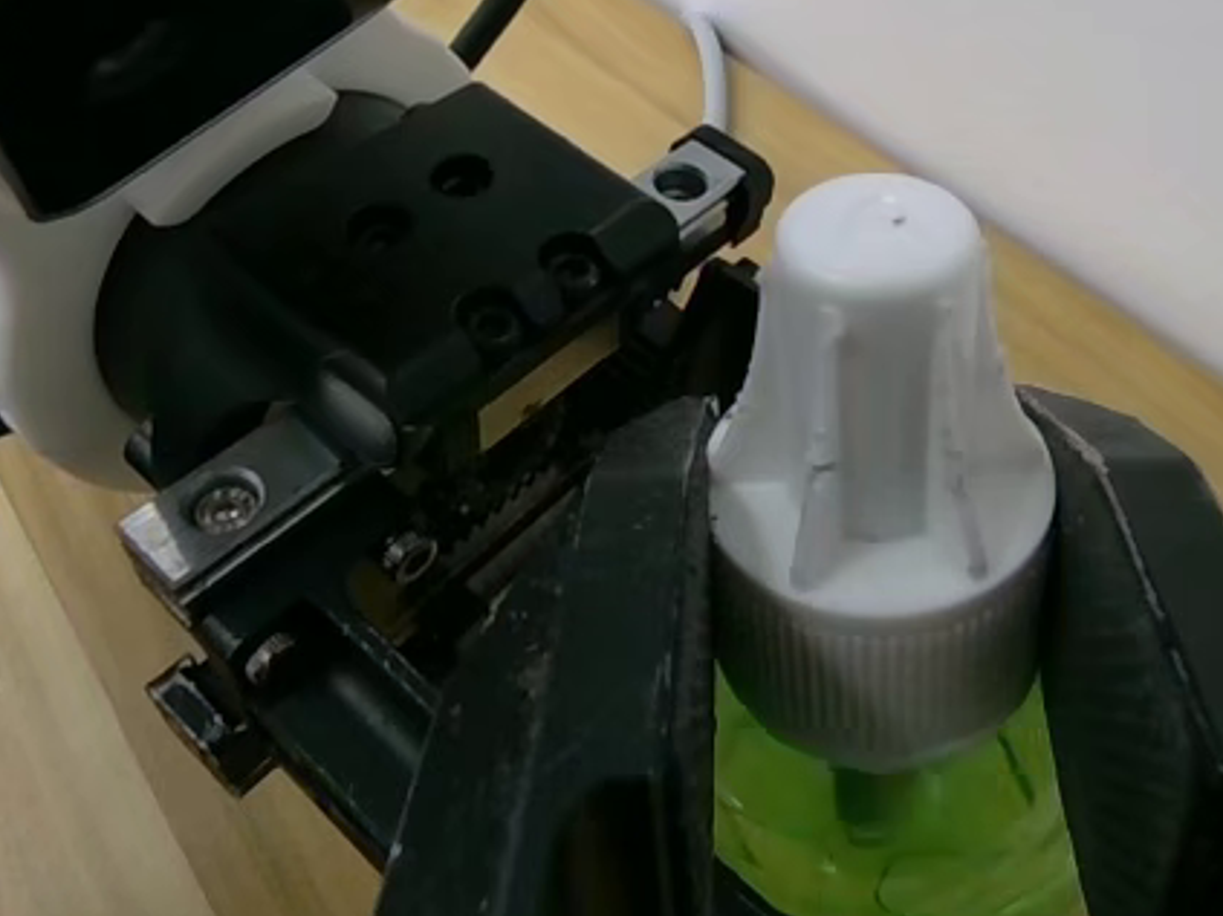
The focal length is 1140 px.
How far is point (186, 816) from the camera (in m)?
0.23
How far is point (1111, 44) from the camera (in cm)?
25.6
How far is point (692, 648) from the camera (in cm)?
6.6
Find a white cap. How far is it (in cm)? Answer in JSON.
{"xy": [877, 463], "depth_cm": 7.6}
